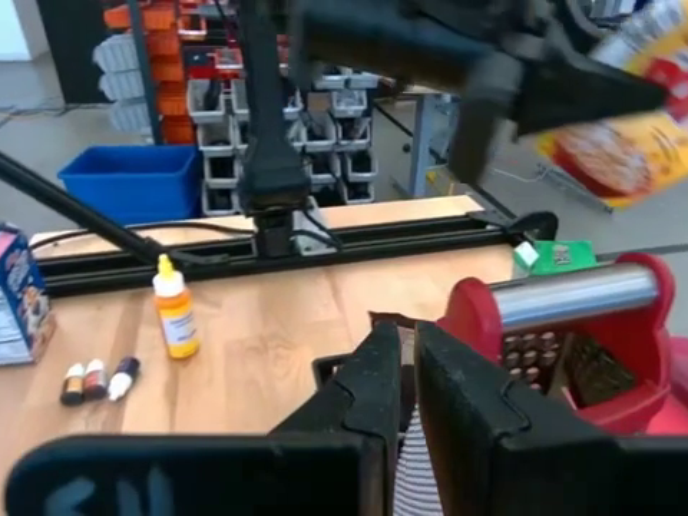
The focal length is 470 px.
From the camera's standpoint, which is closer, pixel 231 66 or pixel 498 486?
pixel 498 486

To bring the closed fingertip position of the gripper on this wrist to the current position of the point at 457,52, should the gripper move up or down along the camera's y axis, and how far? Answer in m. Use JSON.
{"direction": "up", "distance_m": 0.131}

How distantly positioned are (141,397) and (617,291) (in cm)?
42.4

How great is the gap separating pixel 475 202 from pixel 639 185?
1.854 feet

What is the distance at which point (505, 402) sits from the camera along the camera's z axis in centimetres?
6.5

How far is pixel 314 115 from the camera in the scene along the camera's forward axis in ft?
7.517

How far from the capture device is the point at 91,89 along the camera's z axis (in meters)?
3.831

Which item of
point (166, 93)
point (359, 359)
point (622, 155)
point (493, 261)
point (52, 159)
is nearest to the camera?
point (359, 359)

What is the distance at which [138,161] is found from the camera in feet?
7.628

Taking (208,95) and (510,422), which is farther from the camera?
(208,95)

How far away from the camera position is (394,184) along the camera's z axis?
2928 mm

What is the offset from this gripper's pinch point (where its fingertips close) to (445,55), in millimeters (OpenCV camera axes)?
(41, -130, 143)

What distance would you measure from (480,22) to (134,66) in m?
2.527

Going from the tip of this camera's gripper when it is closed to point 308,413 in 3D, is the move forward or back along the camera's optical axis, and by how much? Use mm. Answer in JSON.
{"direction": "back", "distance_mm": 45}

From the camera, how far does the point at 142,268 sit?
2.028 ft

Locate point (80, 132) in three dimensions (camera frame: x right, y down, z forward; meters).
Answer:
(-1.938, -0.924, 3.466)

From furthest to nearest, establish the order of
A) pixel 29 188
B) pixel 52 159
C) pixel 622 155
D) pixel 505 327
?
pixel 52 159, pixel 29 188, pixel 622 155, pixel 505 327

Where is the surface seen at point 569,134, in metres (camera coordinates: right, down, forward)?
(0.131, -0.072, 0.263)

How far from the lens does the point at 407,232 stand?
2.393 ft

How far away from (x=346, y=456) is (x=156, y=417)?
458 mm

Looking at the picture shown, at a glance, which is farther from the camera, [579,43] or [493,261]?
[493,261]

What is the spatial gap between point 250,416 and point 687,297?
227.9 cm

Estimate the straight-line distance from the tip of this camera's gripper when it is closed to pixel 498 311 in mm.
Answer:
103

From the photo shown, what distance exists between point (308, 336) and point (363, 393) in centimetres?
47.5

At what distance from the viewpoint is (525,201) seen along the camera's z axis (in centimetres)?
285.1

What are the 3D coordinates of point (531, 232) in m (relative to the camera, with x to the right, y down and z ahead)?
(0.296, -0.040, 0.724)

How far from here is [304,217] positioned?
2.311 ft
